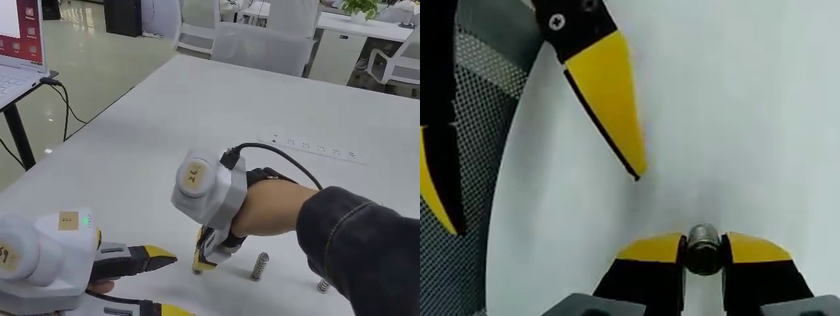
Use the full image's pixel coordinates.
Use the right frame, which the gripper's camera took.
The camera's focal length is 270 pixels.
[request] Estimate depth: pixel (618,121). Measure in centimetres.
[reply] 9.5 cm or so.
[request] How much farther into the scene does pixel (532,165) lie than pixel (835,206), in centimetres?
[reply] It's 5.5 cm deeper.
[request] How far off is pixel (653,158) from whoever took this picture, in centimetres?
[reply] 16.2 cm, roughly.
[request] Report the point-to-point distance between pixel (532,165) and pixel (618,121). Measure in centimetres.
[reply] It comes to 11.1 cm.
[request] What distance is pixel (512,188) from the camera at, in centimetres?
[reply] 18.5 cm.
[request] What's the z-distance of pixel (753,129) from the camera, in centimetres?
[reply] Approximately 15.0 cm.
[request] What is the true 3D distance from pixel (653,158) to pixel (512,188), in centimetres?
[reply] Just about 10.8 cm.
